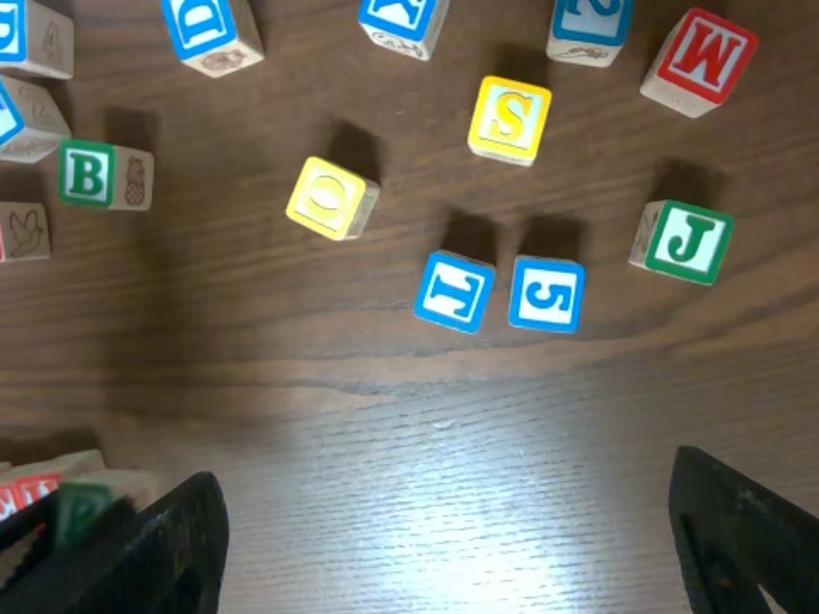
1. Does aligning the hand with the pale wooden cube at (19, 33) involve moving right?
No
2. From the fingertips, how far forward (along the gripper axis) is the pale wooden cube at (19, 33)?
21.5 cm
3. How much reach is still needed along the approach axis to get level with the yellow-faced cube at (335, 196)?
17.4 cm
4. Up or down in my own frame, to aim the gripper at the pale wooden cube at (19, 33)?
Up
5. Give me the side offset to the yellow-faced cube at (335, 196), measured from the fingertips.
Left: 4.3 cm
